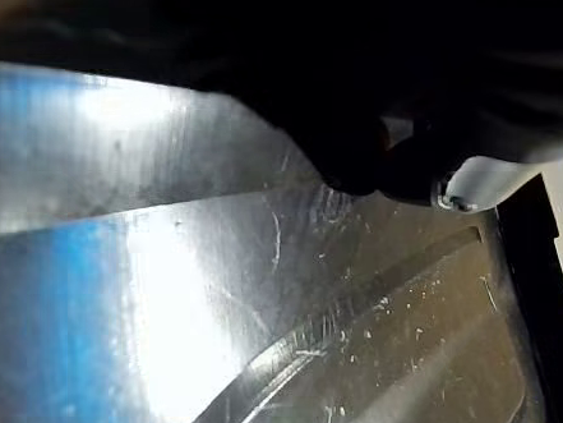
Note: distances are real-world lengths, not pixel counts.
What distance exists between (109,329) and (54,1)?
0.165 feet

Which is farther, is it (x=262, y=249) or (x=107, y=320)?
(x=262, y=249)

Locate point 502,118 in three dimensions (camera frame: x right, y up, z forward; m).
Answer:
(0.038, 0.016, 0.067)

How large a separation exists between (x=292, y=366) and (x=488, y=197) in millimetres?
57

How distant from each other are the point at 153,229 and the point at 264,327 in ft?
0.107

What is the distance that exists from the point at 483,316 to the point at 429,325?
0.043 m

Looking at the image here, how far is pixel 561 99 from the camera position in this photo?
0.197 feet

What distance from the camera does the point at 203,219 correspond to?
0.244 ft

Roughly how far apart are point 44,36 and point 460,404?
0.152 m

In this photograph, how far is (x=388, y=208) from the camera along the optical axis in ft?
0.379

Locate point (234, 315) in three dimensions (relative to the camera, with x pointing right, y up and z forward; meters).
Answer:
(-0.009, -0.021, 0.077)

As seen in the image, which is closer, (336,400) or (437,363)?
(336,400)

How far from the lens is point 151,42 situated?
0.070 metres

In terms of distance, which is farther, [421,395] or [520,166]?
[421,395]

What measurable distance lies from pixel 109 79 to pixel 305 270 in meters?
0.056

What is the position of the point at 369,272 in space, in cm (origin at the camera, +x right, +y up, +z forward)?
(2.5, -1.7, 10.8)

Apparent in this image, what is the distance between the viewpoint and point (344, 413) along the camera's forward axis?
9.5cm

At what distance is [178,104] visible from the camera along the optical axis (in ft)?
0.238

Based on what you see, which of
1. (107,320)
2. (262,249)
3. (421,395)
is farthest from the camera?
(421,395)

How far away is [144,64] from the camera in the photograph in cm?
7.0

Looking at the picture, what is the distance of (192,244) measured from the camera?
0.237 ft

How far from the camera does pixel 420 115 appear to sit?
80 mm

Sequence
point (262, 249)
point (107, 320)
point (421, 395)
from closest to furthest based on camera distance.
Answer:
1. point (107, 320)
2. point (262, 249)
3. point (421, 395)
